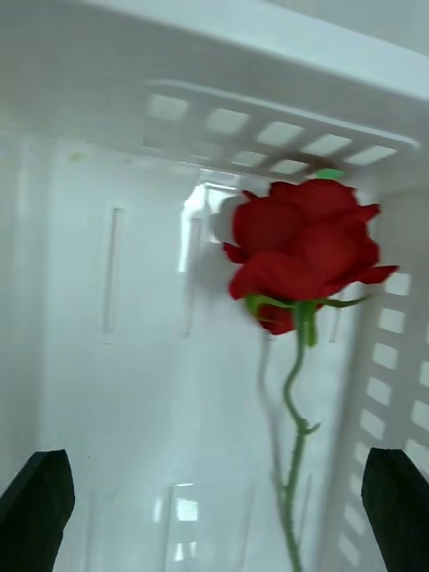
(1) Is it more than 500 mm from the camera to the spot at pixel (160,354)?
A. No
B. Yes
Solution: A
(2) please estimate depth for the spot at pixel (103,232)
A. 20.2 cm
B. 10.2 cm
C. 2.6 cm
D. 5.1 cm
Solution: A
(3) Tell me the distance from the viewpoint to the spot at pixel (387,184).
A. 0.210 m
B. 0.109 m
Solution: A
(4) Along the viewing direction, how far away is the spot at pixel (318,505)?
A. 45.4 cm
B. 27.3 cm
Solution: B
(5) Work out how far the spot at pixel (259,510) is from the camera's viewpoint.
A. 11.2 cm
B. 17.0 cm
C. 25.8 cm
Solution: C
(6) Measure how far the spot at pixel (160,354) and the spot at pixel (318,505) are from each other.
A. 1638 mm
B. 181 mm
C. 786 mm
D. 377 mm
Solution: B
